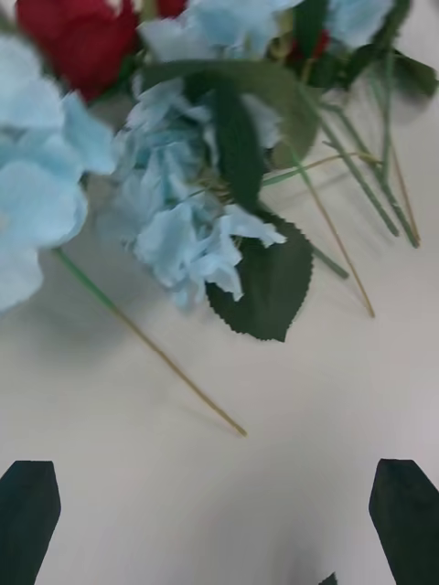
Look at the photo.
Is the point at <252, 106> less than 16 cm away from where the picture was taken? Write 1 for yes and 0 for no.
0

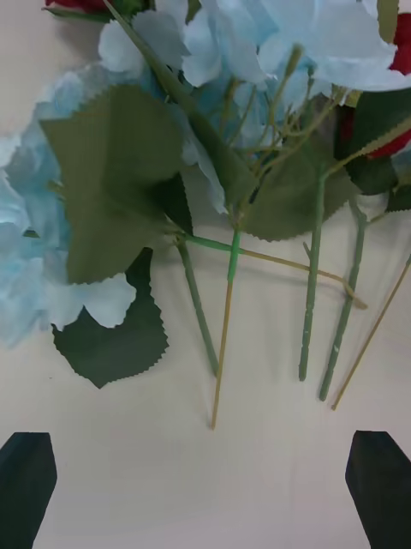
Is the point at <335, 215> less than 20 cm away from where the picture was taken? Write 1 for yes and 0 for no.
0

